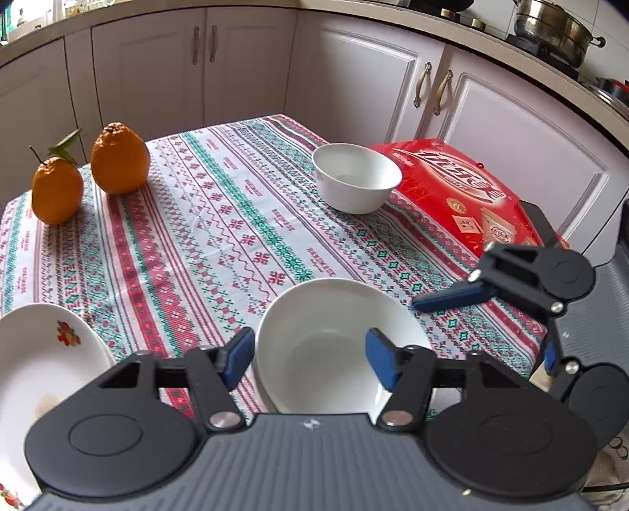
**Question:** What's the spatial distance between the patterned tablecloth near (220, 236) and the red box near (464, 189)? No need to be exact. Don't use digits.
**Answer:** Seventeen inches.

**Question:** If I drew a straight line from the large white bowl near (334, 338) to the small white bowl near (356, 177), how long would it be? No need to be exact. Don't use digits.
**Answer:** Ten inches.

**Question:** Tell me if the small white bowl near (356, 177) is beyond 40 inches from the camera.
**Answer:** No.

**Question:** Depth reading at the large white bowl near (334, 338)? No need to be exact. Don't use digits.
**Answer:** Seven inches.

**Question:** What's the camera's distance to the point at (346, 300)? No need to be exact. Don't use digits.
**Answer:** Seven inches.

**Question:** Which sits closer to the camera, the patterned tablecloth near (220, 236) or the red box near (464, 189), in this frame?
**Answer:** The patterned tablecloth.

